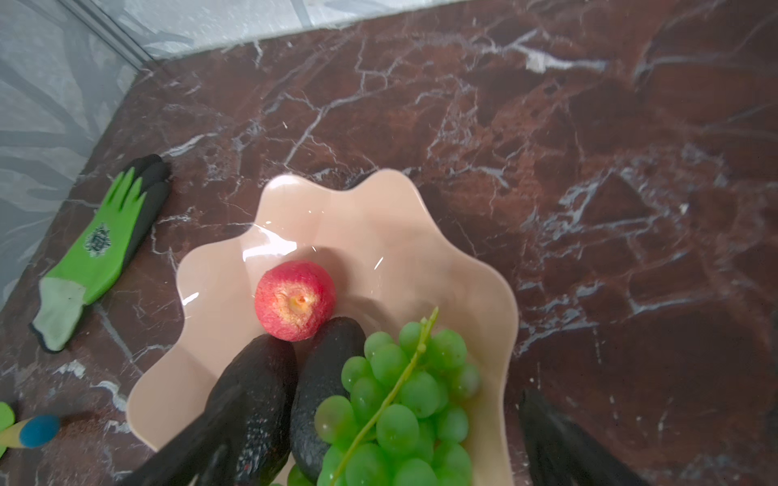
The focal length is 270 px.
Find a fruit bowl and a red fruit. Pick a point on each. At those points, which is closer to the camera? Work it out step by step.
Fruit bowl: at (366, 230), depth ~ 21.5 cm
Red fruit: at (296, 297), depth ~ 19.1 cm
Depths: 19.1 < 21.5
Closer: red fruit
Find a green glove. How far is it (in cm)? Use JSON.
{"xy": [82, 277], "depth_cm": 34.0}
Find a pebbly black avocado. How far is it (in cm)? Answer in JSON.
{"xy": [338, 339], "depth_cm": 18.2}
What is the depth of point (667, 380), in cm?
16.2
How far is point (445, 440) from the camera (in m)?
0.135
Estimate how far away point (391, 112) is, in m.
0.294
